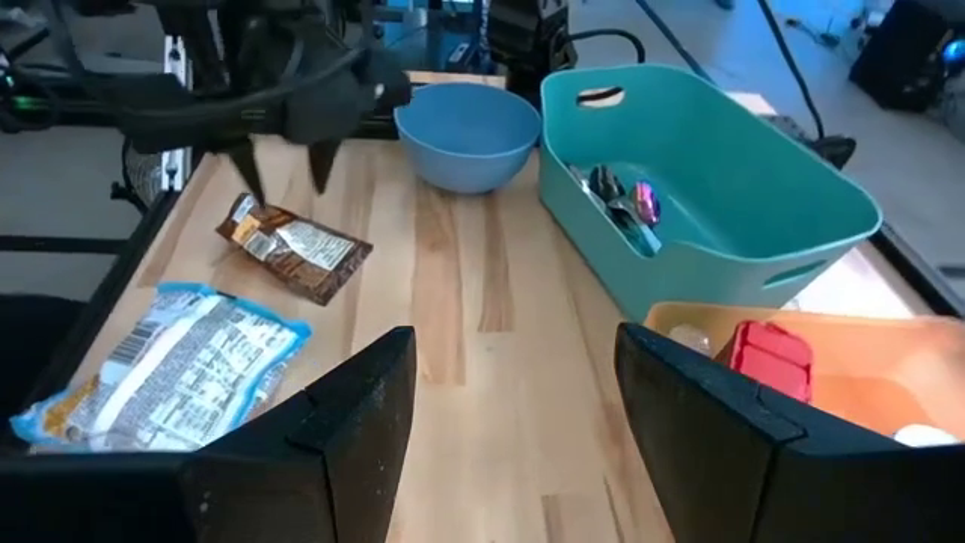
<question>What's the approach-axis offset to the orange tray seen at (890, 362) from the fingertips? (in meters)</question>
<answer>0.244</answer>
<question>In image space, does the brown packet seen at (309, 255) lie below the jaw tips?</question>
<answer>no</answer>
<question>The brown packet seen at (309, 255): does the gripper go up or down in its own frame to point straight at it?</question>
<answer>down</answer>
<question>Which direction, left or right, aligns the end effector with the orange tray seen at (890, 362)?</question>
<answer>right</answer>
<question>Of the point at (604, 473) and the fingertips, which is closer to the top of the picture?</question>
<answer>the fingertips</answer>
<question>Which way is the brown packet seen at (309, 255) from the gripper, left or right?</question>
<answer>left</answer>
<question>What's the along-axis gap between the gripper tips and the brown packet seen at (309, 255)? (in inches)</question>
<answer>12.3</answer>
